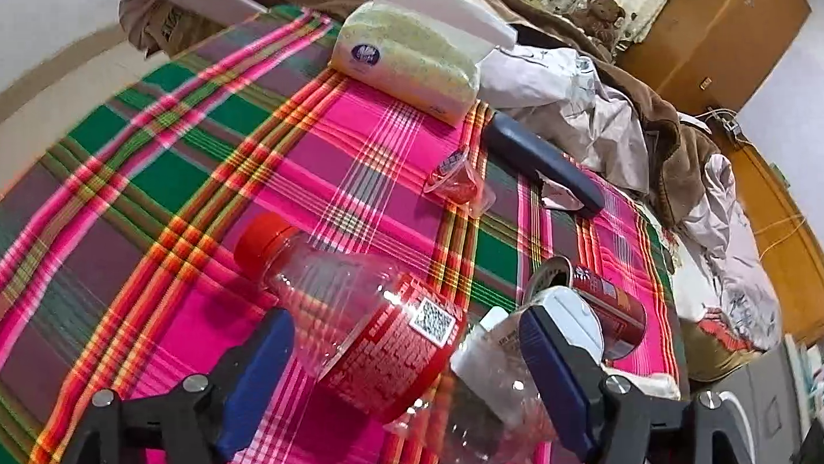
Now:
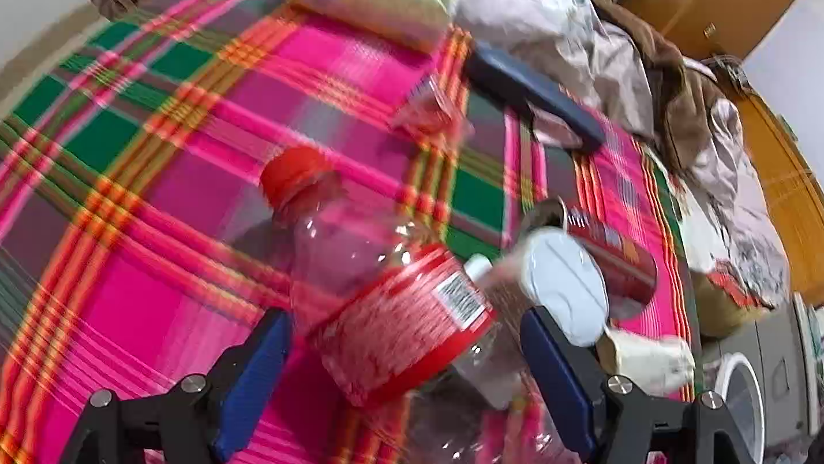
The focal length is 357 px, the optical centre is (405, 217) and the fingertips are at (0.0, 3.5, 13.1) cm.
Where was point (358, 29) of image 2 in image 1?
[393, 98]
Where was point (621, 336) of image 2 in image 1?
[614, 371]
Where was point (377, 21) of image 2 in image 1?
[410, 91]
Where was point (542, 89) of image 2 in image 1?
[549, 158]
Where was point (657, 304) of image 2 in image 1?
[647, 346]
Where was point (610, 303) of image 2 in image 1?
[605, 344]
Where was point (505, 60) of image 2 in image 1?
[518, 131]
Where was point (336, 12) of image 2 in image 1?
[374, 80]
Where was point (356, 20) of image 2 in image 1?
[392, 89]
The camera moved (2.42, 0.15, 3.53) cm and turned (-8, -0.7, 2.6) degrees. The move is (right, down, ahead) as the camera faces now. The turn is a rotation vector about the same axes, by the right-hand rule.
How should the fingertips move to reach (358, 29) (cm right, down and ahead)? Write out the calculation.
In image 1: (393, 98)
Lens distortion: too large to triangulate
Depth: about 25.8 cm
Right of the camera: about -3.8 cm
Down from the camera: about -15.2 cm
From the fingertips = (right, down, depth) - fingertips = (-3.8, -15.2, 25.8) - (0.0, 3.5, 13.1) = (-3.8, -18.7, 12.7) cm
Is that point where the fingertips would close? no
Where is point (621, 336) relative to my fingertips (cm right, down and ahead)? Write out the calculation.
In image 1: (614, 371)
Lens distortion: too large to triangulate
Depth: about 16.3 cm
Right of the camera: about 12.0 cm
Down from the camera: about 6.5 cm
From the fingertips = (right, down, depth) - fingertips = (12.0, 6.5, 16.3) - (0.0, 3.5, 13.1) = (12.0, 3.0, 3.2) cm
Is that point where the fingertips would close? no
